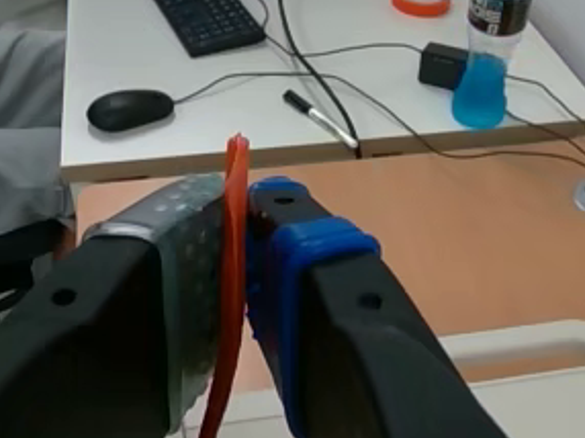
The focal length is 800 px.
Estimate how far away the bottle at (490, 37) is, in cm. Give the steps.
Actual size ~ 5.8 cm
Edges: (470, 32), (517, 44)
Apparent size = sqrt((517 - 470)**2 + (44 - 32)**2) = 49 px
Depth = focal length * actual size / apparent size = 800 * 5.8 / 49 = 94.7 cm
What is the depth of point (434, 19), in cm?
121.0
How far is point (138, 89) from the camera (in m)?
1.038
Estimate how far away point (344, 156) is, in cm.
97.5
